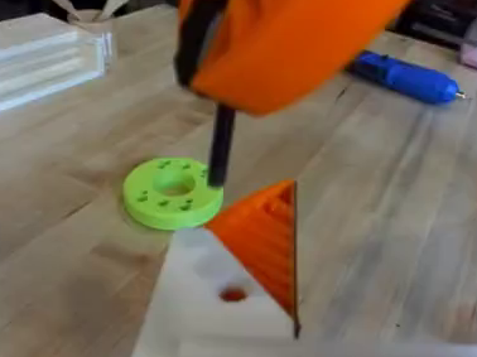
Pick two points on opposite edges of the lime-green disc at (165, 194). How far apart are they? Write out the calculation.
Physical size ≈ 8.7 cm
Edges: (124, 194), (222, 194)
Size in the image = 222 - 124 = 98 px
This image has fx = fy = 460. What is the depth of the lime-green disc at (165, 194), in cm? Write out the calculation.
Distance = focal length × physical size / size in the image = 460 × 8.7 / 98 = 40.8 cm
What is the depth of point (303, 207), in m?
0.459
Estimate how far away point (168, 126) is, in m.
0.546
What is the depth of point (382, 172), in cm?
53.0
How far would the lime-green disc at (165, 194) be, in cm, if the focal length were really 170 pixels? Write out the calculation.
Distance = focal length × physical size / size in the image = 170 × 8.7 / 98 = 15.1 cm
